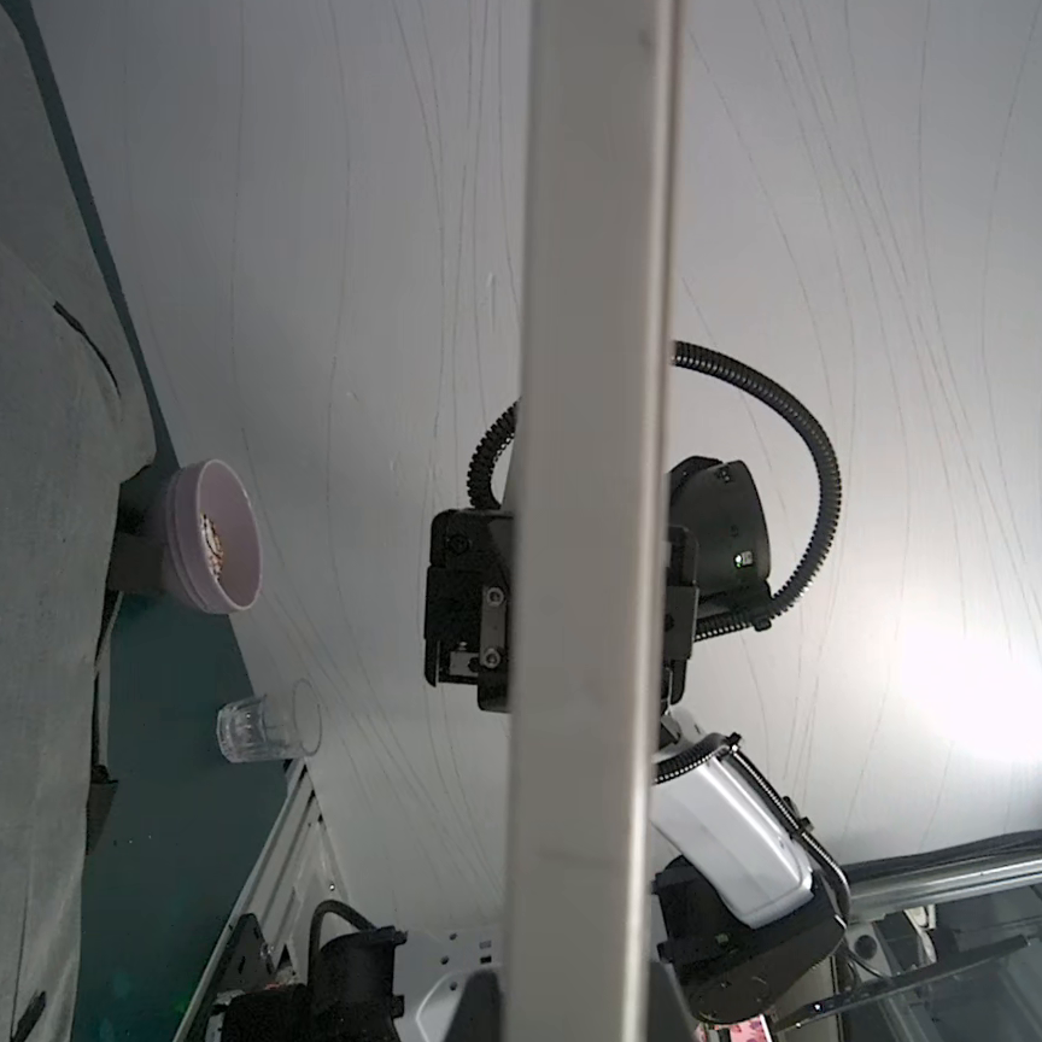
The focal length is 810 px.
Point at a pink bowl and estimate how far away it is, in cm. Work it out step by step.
Position in the image: (206, 503)
Opposite edges: (204, 460), (216, 614)
Span in the image = sqrt((216 - 204)^2 + (614 - 460)^2) = 154 px
True span ≈ 11.2 cm
Distance from the camera = focal length * true span / span in the image = 810 * 11.2 / 154 = 58.9 cm
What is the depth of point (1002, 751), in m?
0.914
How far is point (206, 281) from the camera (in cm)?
71.5
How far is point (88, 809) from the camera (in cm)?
47.4
